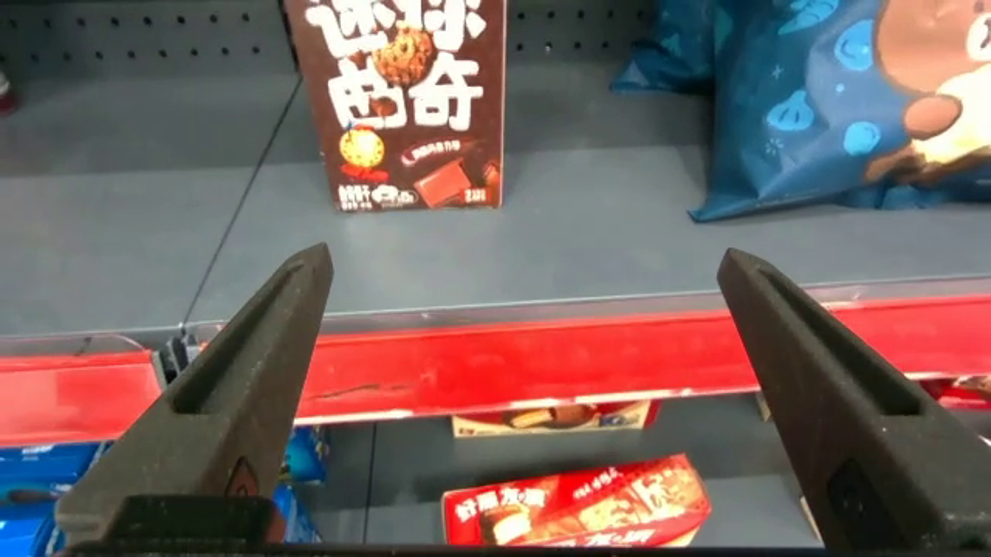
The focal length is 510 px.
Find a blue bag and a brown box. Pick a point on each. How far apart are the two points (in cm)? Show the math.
Blue bag: pixel (838, 93), depth ~ 22.8 cm
Brown box: pixel (406, 101), depth ~ 23.1 cm
Gap in the image plane ~ 19.6 cm
Depth gap = 23.1 - 22.8 = 0.3 cm
Distance = sqrt(gap in the image plane**2 + depth gap**2) = sqrt(19.6**2 + 0.3**2) = 19.6 cm
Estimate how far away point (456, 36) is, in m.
0.215
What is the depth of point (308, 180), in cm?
30.0
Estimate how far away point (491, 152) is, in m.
0.256
